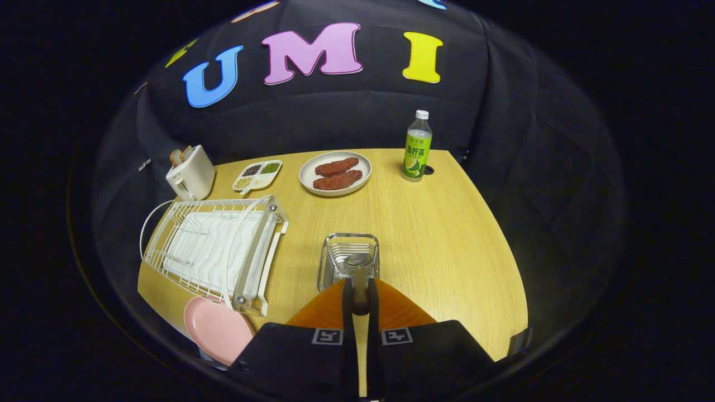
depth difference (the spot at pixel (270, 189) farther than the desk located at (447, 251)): 15.1 centimeters.
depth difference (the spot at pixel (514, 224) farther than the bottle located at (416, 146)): 23.4 centimeters.
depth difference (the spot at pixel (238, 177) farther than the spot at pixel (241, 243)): 17.1 centimeters.
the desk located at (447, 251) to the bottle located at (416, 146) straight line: 27.3 centimeters.
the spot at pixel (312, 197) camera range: 43.3 centimeters.
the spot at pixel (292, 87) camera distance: 46.8 centimeters.
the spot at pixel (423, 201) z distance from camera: 41.4 centimeters.
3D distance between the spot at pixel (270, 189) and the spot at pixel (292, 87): 42.5 centimeters.
